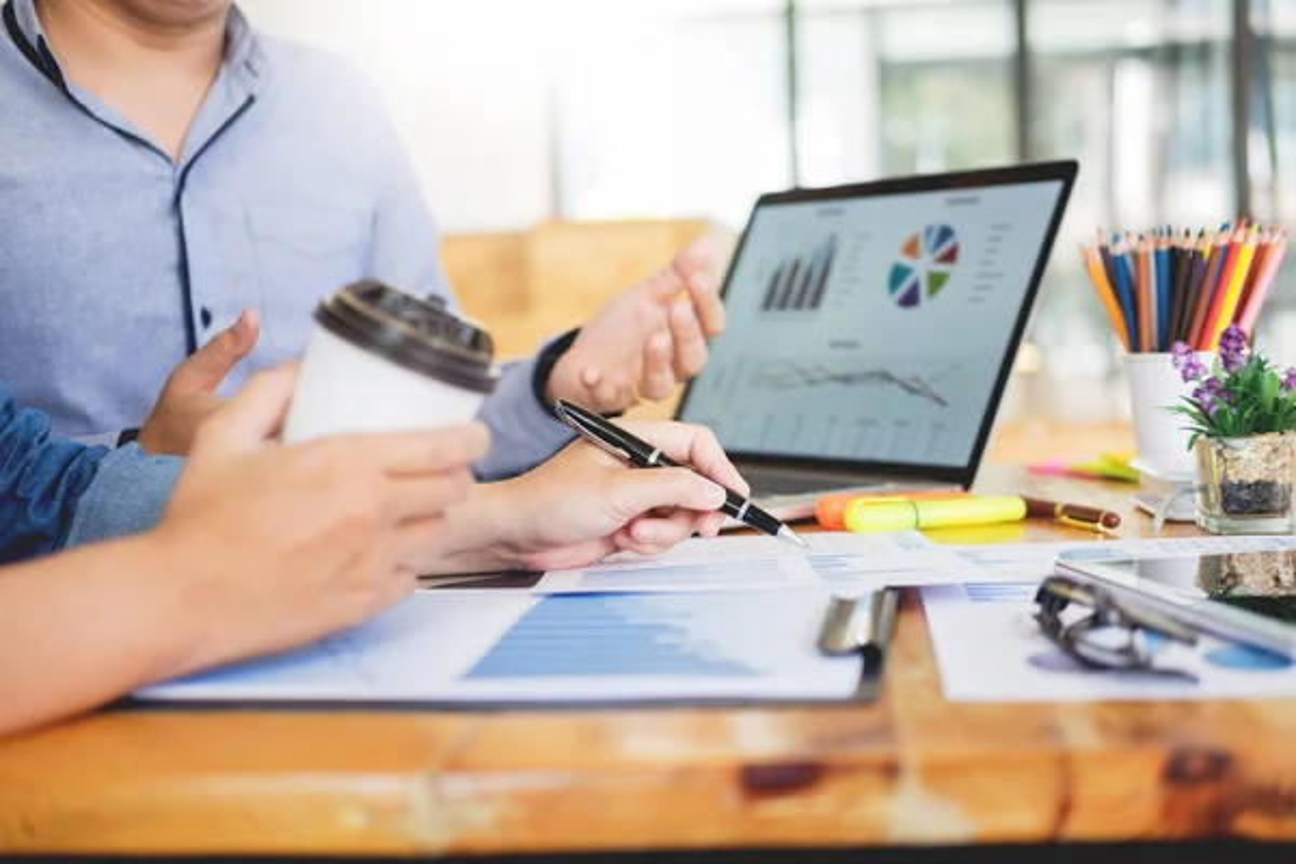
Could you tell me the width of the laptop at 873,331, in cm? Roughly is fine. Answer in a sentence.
Measured across, the laptop at 873,331 comes to 27 centimeters.

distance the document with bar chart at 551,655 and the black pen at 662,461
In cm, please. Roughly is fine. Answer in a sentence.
The segment joining the document with bar chart at 551,655 and the black pen at 662,461 has a length of 19 centimeters.

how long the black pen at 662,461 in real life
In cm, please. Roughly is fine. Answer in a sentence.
Tip to tip, the black pen at 662,461 measures about 14 centimeters.

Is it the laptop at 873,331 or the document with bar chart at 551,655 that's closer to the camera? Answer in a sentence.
Weighing the laptop at 873,331 against the document with bar chart at 551,655 for camera distance, the nearer is the document with bar chart.

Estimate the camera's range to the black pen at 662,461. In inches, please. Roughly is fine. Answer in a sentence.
Measured from the camera, the black pen at 662,461 is 36 inches away.

